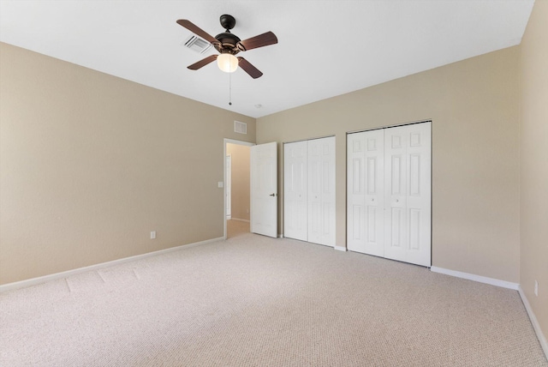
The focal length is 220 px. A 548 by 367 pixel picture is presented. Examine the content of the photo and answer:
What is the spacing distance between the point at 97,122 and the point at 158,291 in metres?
2.50

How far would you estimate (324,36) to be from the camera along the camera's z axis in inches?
95.7

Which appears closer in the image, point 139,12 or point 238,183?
point 139,12

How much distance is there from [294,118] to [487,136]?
3075mm

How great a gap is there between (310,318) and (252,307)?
570mm

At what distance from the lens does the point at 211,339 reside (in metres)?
1.75

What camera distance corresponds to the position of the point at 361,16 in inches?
84.1

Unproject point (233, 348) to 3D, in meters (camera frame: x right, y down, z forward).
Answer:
(-0.30, 1.21, 1.65)

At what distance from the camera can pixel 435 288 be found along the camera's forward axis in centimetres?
257

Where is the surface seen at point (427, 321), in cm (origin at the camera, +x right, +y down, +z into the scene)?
(135, 121, 196)

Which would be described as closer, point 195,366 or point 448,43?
point 195,366

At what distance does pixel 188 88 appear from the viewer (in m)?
3.80

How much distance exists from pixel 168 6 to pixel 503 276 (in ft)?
15.0

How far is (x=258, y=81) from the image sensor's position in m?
3.51

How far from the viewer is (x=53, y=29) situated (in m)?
2.36

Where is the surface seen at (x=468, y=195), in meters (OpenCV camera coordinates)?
(2.46, 0.15, 2.83)

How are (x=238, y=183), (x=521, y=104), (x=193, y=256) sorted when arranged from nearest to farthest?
1. (x=521, y=104)
2. (x=193, y=256)
3. (x=238, y=183)

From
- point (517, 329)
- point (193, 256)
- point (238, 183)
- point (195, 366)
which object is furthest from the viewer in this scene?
point (238, 183)

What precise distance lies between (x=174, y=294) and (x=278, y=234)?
111 inches

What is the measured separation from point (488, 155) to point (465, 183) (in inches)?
15.8

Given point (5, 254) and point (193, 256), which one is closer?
point (5, 254)

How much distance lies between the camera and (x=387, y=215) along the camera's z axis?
354 centimetres

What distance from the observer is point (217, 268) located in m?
3.18
